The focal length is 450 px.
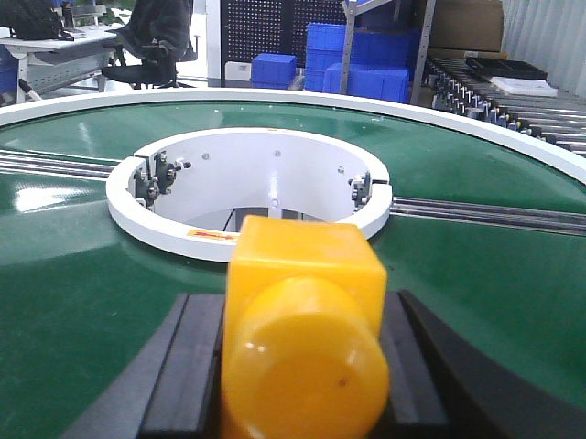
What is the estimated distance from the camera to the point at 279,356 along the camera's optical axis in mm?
83

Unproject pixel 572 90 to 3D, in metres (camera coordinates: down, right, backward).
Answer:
(-0.647, 1.577, -2.556)

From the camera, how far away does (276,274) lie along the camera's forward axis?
9.5 centimetres

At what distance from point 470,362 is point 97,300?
60.7 cm

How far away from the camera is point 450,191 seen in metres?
1.025

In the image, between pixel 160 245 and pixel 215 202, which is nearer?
pixel 160 245

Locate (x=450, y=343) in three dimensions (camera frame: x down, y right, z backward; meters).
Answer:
(0.030, 0.034, -0.098)

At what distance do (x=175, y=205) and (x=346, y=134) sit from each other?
57.8cm

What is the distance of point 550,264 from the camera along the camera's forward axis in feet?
2.483

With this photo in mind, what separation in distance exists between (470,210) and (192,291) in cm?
60.3

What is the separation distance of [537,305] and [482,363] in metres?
0.655

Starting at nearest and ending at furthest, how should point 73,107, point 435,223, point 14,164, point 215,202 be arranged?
1. point 435,223
2. point 14,164
3. point 215,202
4. point 73,107

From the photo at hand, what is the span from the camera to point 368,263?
99 millimetres

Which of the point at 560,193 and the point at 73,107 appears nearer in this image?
the point at 560,193

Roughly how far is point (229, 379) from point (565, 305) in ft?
2.334

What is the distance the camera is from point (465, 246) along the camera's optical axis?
800 millimetres

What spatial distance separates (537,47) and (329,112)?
2179mm

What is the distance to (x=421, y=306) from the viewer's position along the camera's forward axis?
0.118 metres

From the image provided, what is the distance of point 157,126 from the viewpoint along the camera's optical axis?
1.360 metres

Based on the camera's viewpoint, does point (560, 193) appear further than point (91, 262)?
Yes

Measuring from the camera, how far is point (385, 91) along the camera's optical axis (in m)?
2.481

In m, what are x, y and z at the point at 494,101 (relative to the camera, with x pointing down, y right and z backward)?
(-0.480, 0.936, -2.095)

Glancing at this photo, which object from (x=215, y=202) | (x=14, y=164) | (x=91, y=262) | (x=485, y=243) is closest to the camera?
(x=91, y=262)
